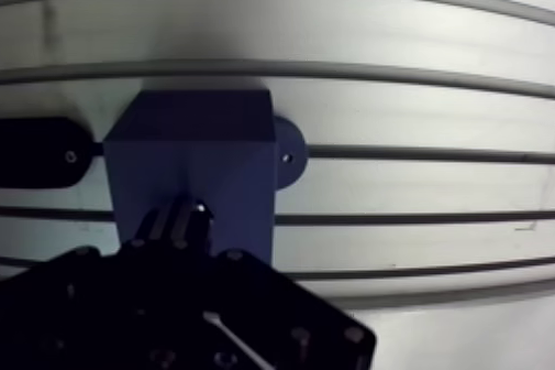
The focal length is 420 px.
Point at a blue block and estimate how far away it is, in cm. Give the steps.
Location: (189, 143)
Opposite edges: (109, 176), (276, 176)
Apparent size = 276 - 109 = 167 px
Physical size: about 7.3 cm
Distance from the camera = focal length * physical size / apparent size = 420 * 7.3 / 167 = 18.4 cm
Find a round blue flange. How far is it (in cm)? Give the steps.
Location: (289, 138)
Opposite edges: (291, 122), (292, 183)
Apparent size = sqrt((292 - 291)^2 + (183 - 122)^2) = 61 px
Physical size: about 3.6 cm
Distance from the camera = focal length * physical size / apparent size = 420 * 3.6 / 61 = 24.8 cm
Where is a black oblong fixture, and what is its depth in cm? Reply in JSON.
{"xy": [20, 153], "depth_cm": 23.5}
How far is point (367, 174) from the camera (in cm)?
25.9
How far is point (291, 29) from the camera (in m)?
0.216
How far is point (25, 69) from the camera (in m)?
0.228
